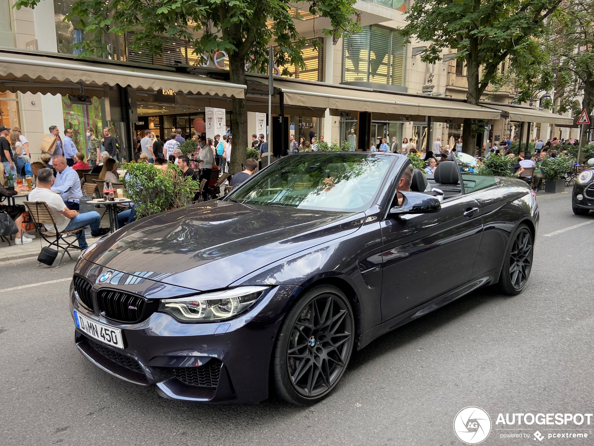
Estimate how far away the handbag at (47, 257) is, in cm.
623.0
